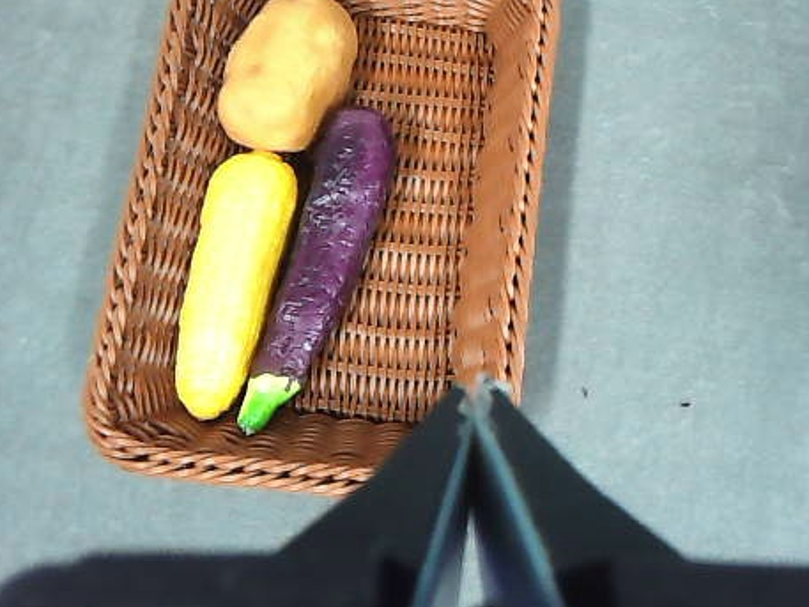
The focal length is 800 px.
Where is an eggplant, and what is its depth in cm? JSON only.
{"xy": [326, 243], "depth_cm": 39.0}
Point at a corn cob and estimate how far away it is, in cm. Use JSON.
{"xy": [236, 284], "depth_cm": 37.9}
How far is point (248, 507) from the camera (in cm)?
40.7
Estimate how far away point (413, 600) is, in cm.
7.3
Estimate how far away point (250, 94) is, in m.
0.392
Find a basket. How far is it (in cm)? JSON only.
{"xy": [507, 165], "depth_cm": 40.5}
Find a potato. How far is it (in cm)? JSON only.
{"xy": [287, 68], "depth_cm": 39.5}
